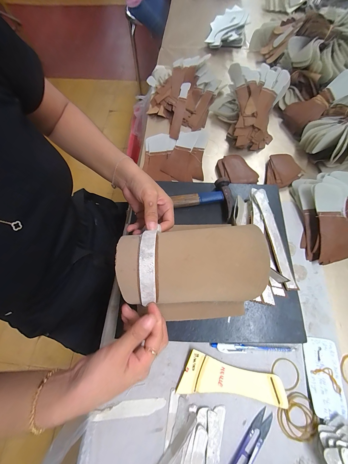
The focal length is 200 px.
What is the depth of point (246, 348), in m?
0.314
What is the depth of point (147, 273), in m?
0.231
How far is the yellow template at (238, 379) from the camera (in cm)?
30.5
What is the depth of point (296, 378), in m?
0.308
